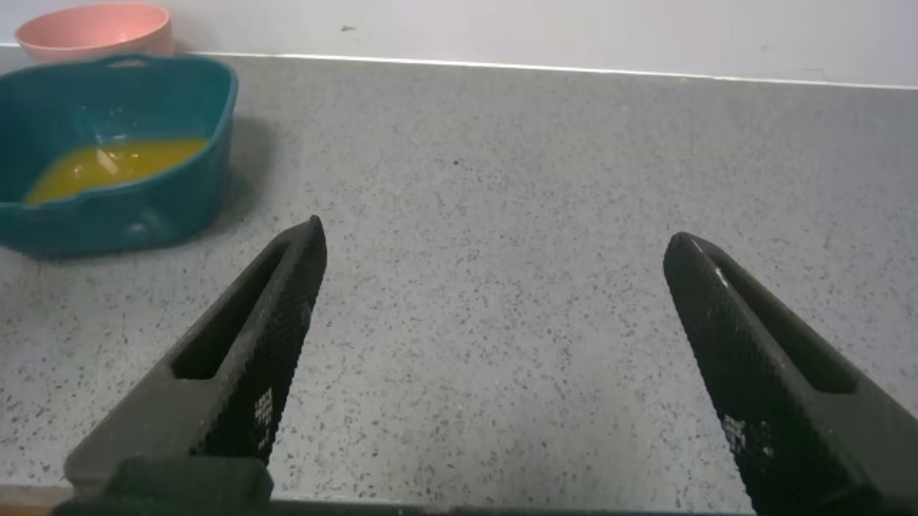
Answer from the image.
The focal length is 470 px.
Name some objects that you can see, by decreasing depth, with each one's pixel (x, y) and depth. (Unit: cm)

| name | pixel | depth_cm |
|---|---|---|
| pink bowl | [103, 29] | 54.6 |
| teal plastic container | [49, 111] | 41.1 |

